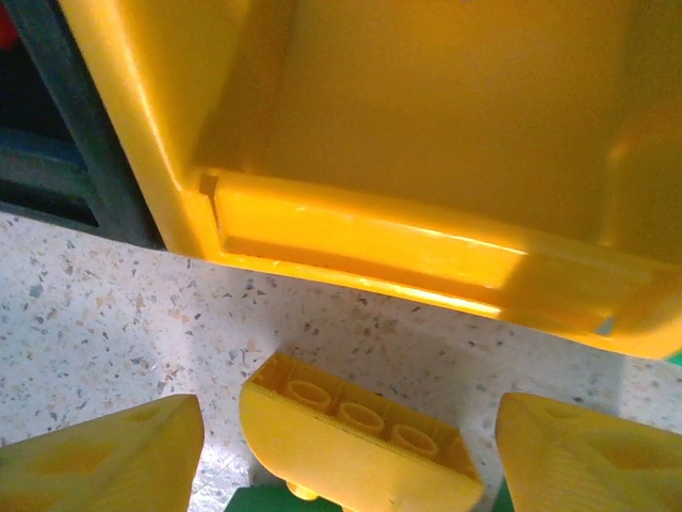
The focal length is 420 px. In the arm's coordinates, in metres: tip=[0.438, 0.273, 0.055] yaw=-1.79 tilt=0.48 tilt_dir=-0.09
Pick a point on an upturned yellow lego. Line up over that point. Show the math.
Upturned yellow lego: at (357, 443)
Where the gripper would land: (356, 372)
Offset right in the image ≈ 0.001 m
Offset up in the image ≈ -0.009 m
Image right, in the arm's axes = (cos(yaw), sin(yaw)) = (cos(-1.79), sin(-1.79)) = (-0.217, -0.976)
Image up, in the arm's axes = (-sin(yaw), cos(yaw)) = (0.976, -0.217)
Move = offset right × image right + offset up × image up = 0.001 × (-0.217, -0.976) + (-0.009) × (0.976, -0.217) = (-0.009, 0.001) m
New position = tip + move = (0.438, 0.273) + (-0.009, 0.001) = (0.429, 0.274) m
Distance to move = √((-0.009)² + 0.001²) = 0.009 m
Lined up to begin with (within 0.02 m)? 0.009 < 0.02, so yes
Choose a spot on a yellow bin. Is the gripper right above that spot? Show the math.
Yellow bin: at (426, 128)
Where the gripper would land: (356, 372)
Offset right in the image ≈ 0.022 m
Offset up in the image ≈ 0.075 m
Image right, in the arm's axes = (cos(yaw), sin(yaw)) = (cos(-1.79), sin(-1.79)) = (-0.217, -0.976)
Image up, in the arm's axes = (-sin(yaw), cos(yaw)) = (0.976, -0.217)
Move = offset right × image right + offset up × image up = 0.022 × (-0.217, -0.976) + 0.075 × (0.976, -0.217) = (0.068, -0.038) m
New position = tip + move = (0.438, 0.273) + (0.068, -0.038) = (0.506, 0.235) m
Distance to move = √(0.068² + (-0.038)²) = 0.078 m
Lined up (within 0.02 m)? 0.078 ≥ 0.02, so no
